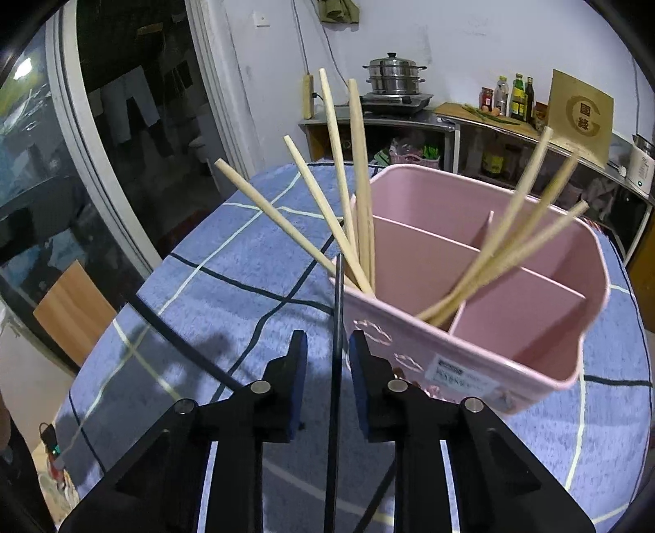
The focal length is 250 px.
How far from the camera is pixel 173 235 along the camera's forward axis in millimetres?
1869

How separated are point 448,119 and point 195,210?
2.18m

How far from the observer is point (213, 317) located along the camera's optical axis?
0.863 ft

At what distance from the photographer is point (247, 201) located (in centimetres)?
45.5

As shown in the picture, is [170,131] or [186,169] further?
[186,169]

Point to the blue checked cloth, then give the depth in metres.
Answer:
(245, 267), 0.318 metres

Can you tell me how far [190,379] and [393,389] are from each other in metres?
0.22

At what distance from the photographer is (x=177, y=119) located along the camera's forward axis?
2172mm

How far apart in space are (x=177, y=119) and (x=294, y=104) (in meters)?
2.22

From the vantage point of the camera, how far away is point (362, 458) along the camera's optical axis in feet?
0.49

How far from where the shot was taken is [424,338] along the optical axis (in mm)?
110

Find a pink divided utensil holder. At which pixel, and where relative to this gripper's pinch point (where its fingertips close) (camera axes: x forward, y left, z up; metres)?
[531, 353], offset (-0.013, -0.132, -0.014)

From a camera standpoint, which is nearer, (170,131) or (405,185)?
(405,185)

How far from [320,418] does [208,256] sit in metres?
0.28

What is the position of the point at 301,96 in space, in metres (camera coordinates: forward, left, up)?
(1.010, 0.120, 0.878)

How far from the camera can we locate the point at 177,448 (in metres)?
0.05

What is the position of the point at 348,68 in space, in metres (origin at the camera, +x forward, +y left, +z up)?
(1.135, -0.134, 1.242)

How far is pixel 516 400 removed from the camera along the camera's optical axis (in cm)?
9.1

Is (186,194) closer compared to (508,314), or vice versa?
(508,314)

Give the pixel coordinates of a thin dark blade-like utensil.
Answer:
(336,349)
